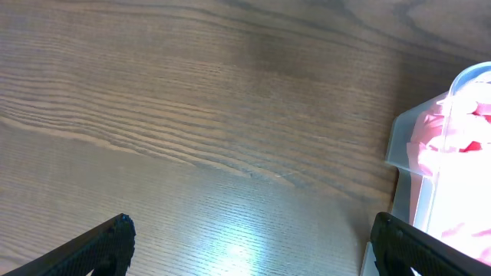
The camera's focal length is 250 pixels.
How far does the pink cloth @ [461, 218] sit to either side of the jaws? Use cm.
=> right: 19.7 cm
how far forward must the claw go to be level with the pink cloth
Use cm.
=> 10.1 cm
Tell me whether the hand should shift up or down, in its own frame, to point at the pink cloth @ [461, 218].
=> down
